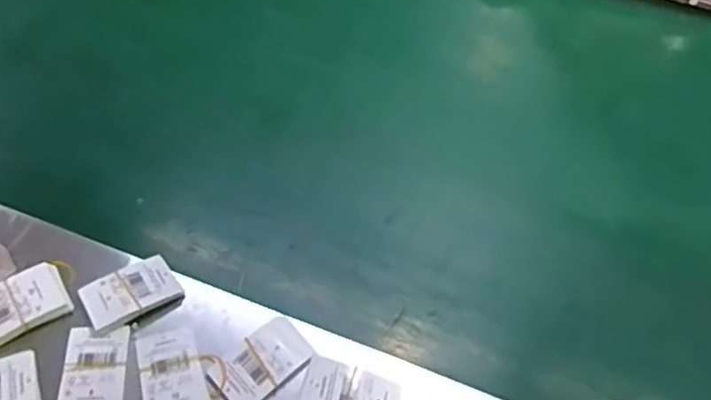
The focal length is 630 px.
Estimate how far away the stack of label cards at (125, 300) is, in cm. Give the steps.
Endpoints: (85, 312), (173, 273)
Actual size ~ 8.6 cm
Apparent size = sqrt((173 - 85)**2 + (312 - 273)**2) = 96 px
Depth = focal length * actual size / apparent size = 630 * 8.6 / 96 = 56.4 cm
